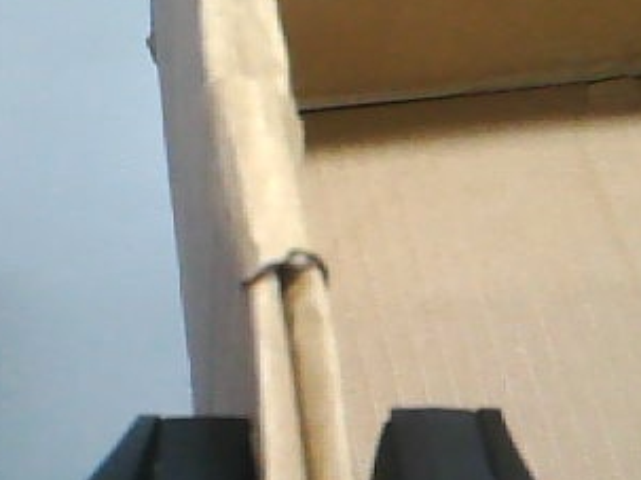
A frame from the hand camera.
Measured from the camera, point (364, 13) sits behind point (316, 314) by 22 centimetres.
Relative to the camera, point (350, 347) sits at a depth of 32 centimetres.
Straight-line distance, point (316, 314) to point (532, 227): 25 centimetres.
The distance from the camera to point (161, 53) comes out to 21 centimetres.
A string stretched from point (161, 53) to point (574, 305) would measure 17 centimetres.
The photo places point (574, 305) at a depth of 33 centimetres.
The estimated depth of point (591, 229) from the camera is 34 centimetres.
